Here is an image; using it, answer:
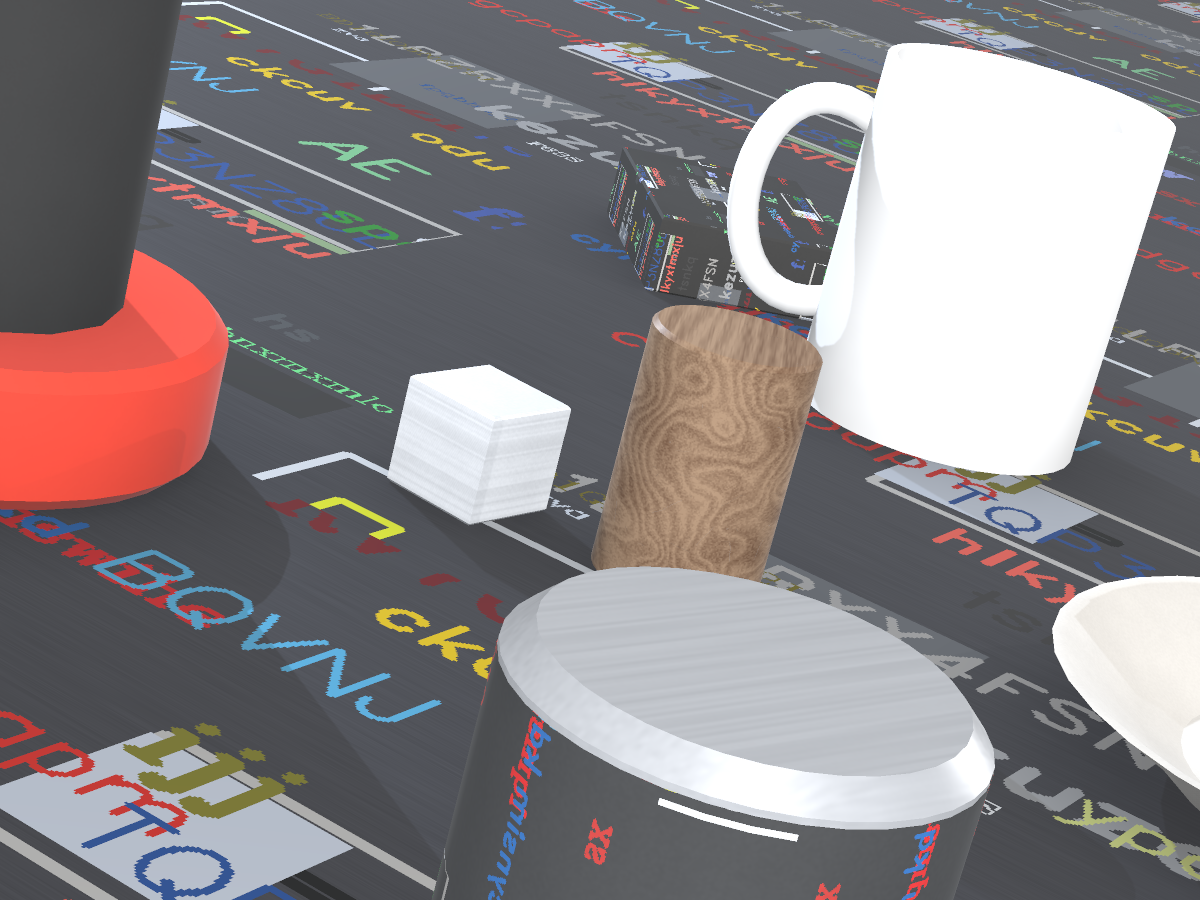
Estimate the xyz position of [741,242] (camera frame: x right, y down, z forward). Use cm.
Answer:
(4.5, -6.6, 88.6)

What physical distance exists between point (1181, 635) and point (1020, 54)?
35.60 inches

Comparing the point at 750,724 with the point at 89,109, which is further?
the point at 89,109

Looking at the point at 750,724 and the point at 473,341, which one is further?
the point at 473,341

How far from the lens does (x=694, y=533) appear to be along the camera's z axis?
687 mm

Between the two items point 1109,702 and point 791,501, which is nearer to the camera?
point 1109,702

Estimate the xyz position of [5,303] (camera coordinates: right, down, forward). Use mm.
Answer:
(-140, -35, 661)

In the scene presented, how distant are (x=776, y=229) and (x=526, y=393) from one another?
0.852 feet

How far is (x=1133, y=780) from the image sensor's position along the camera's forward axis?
0.666 m

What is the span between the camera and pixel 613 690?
1.124ft

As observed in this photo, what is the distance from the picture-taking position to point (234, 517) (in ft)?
2.243

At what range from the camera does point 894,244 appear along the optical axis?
2.780 ft

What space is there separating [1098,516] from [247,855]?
385mm

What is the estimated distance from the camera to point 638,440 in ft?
2.264

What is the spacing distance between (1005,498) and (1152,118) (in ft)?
0.439

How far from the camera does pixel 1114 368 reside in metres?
1.007

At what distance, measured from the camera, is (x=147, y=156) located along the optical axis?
683mm
